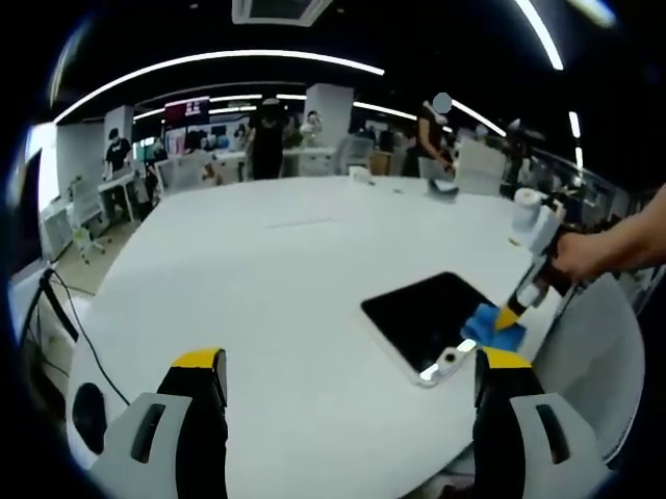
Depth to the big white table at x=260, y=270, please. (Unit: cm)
Roughly 39 centimeters

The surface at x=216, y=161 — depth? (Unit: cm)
Roughly 226 centimeters

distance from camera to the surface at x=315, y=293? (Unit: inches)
Roughly 14 inches

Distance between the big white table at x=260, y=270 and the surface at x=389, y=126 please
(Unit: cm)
Roughly 496 centimeters

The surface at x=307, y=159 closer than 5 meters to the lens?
Yes

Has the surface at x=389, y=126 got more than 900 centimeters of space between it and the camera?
No

